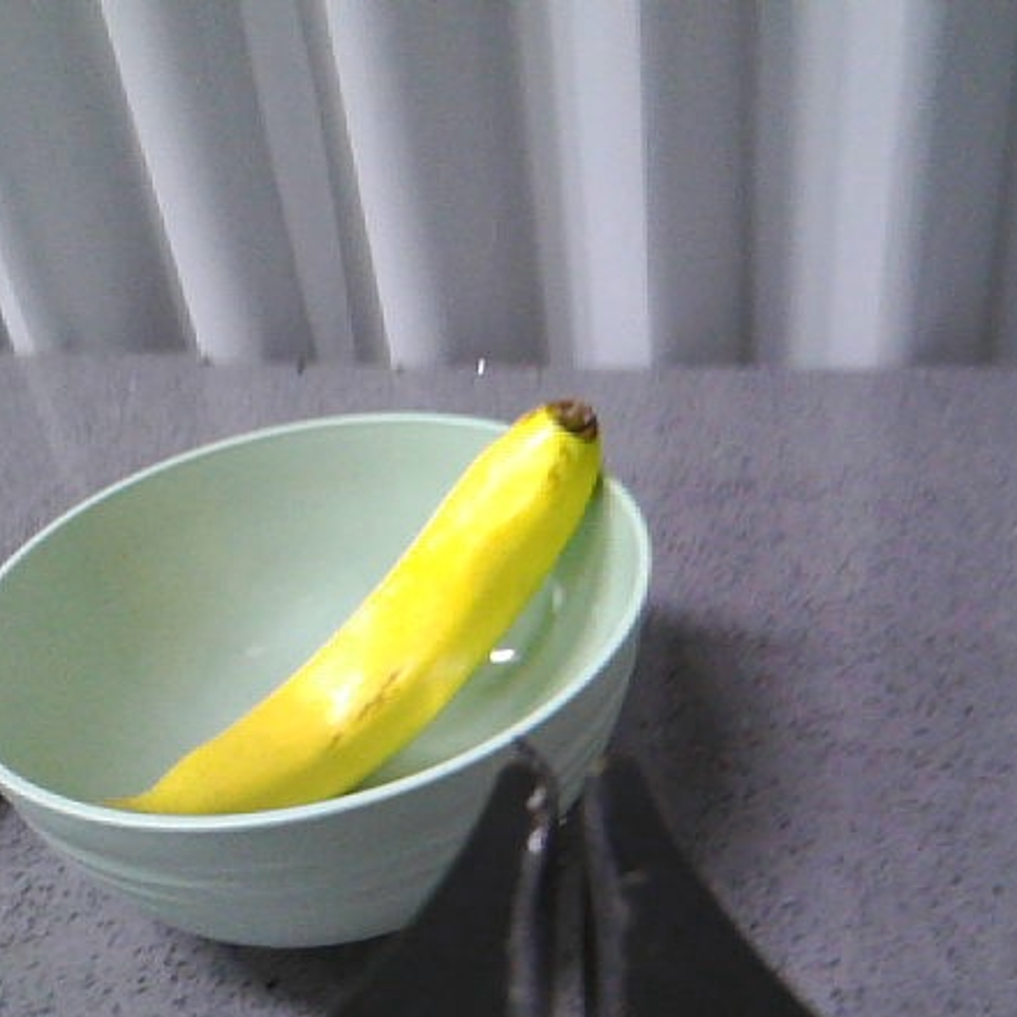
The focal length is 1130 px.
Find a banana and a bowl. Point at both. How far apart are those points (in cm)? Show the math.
Banana: pixel (375, 683), depth ≈ 34.6 cm
Bowl: pixel (181, 590), depth ≈ 39.2 cm
Offset across the image ≈ 7.9 cm
Depth offset = 39.2 - 34.6 = 4.6 cm
Distance = √(offset across the image² + depth offset²) = √(7.9² + 4.6²) = 9.1 cm
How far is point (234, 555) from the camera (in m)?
0.404
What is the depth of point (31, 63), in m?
0.665
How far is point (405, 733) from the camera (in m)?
0.350
